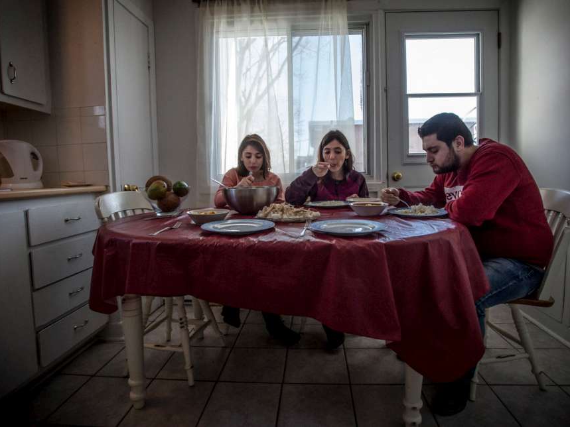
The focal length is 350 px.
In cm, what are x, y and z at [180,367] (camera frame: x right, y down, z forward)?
(-53, 78, 175)

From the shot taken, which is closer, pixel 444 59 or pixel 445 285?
pixel 445 285

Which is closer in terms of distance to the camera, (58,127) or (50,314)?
(50,314)

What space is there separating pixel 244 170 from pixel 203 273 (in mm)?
1457

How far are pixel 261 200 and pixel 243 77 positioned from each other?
1608mm

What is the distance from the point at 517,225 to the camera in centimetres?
144

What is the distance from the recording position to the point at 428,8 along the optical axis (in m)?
2.75

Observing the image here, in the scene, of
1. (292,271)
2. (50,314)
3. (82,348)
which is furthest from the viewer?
(82,348)

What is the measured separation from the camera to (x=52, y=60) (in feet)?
7.07

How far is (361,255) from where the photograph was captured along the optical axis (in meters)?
0.93

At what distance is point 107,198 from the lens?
1575 millimetres

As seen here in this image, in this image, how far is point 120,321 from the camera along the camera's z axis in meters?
2.14

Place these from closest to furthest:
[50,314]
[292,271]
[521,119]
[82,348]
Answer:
[292,271], [50,314], [82,348], [521,119]

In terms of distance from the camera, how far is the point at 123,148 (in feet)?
7.72

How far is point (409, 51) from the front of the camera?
282 centimetres

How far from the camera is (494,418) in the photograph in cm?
136

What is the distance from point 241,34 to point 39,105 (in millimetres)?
1522

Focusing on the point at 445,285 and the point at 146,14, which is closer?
the point at 445,285

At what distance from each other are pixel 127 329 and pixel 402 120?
2457 millimetres

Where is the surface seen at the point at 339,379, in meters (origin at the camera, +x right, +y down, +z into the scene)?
(0.25, 0.77, 1.63)

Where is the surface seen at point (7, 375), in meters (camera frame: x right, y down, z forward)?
(-1.12, 0.66, 1.39)

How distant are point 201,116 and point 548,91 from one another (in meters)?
2.39

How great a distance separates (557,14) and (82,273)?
3144 mm
